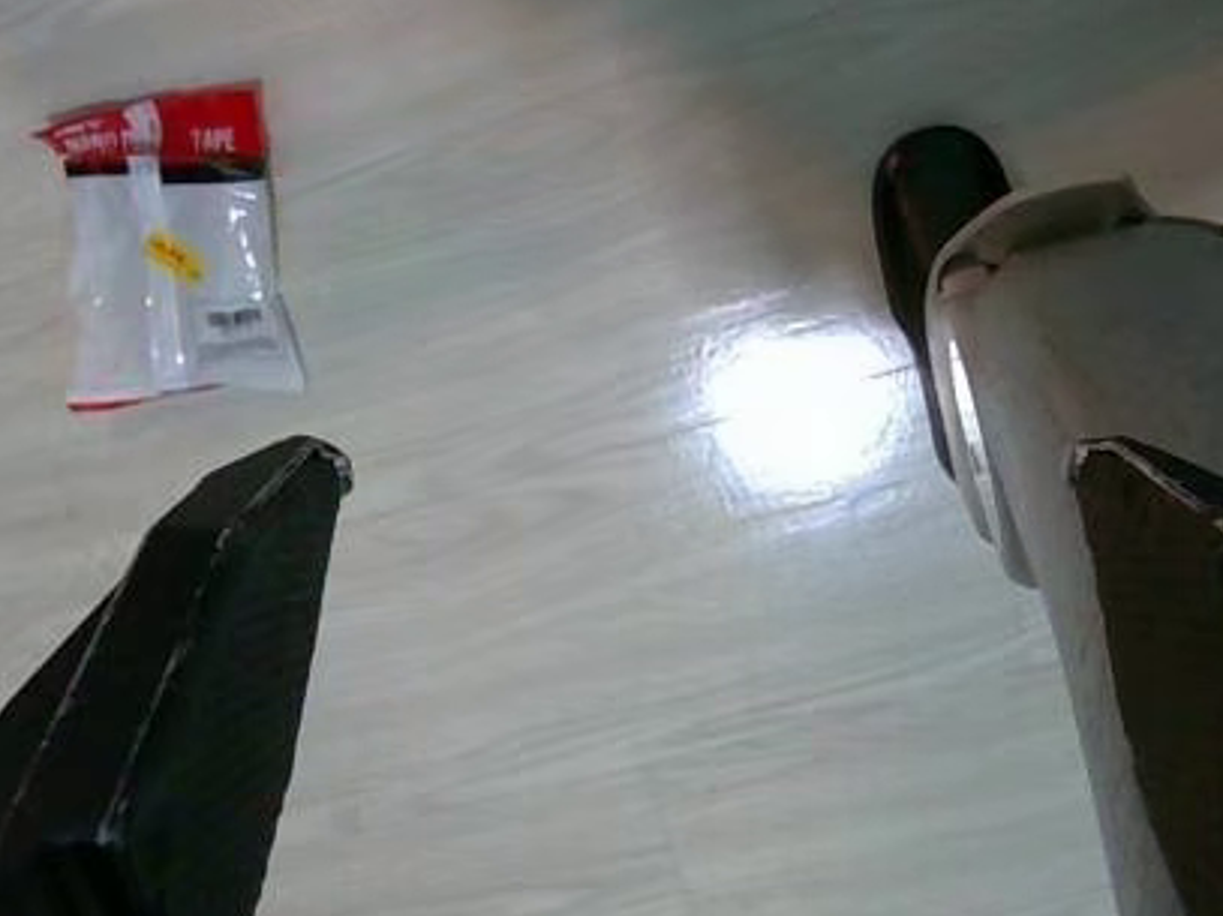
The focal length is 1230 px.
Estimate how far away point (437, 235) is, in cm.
63.5
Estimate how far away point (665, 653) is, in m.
0.687
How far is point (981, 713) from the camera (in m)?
0.684
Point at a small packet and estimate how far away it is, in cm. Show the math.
Location: (169, 172)
Edges: (150, 97), (186, 389)
Span in pixels = sqrt((186 - 150)**2 + (389 - 97)**2) = 294 px
True span ~ 15.5 cm
Distance = focal length * true span / span in pixels = 1230 * 15.5 / 294 = 64.8 cm
